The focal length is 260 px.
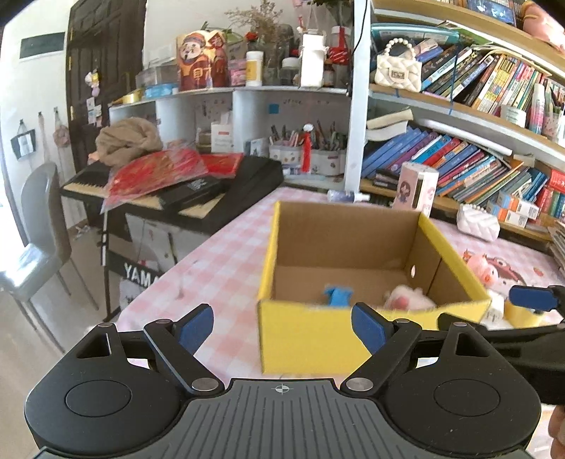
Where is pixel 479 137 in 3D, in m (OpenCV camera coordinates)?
(0.546, -0.299, 0.543)

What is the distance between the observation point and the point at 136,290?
1.09m

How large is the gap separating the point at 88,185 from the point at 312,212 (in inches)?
35.84

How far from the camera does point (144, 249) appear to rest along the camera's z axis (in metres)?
1.30

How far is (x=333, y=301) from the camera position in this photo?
1.125 ft

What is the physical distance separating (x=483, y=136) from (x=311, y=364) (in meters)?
0.84

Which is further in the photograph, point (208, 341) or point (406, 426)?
point (208, 341)

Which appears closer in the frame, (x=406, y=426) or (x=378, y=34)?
(x=406, y=426)

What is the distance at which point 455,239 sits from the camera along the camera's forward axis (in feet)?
1.79

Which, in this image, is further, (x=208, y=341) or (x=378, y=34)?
(x=378, y=34)

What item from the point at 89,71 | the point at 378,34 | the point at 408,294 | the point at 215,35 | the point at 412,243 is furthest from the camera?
the point at 89,71

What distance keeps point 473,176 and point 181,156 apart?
931 mm

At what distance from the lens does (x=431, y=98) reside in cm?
52.0

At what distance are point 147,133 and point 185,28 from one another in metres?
0.59

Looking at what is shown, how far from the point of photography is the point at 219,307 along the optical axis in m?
0.36

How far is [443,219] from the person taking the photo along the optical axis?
652mm

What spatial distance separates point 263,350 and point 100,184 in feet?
2.99

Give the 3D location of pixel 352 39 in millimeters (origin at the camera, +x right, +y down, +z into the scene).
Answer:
(180, -538, 521)

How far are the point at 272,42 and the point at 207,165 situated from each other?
1.559 ft

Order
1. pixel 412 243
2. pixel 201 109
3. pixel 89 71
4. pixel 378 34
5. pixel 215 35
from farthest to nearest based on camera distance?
pixel 89 71 → pixel 201 109 → pixel 215 35 → pixel 378 34 → pixel 412 243

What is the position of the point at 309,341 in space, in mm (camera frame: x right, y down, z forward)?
(23, 89, 229)

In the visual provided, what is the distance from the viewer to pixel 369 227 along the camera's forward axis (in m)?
0.40

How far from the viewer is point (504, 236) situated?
0.58 meters
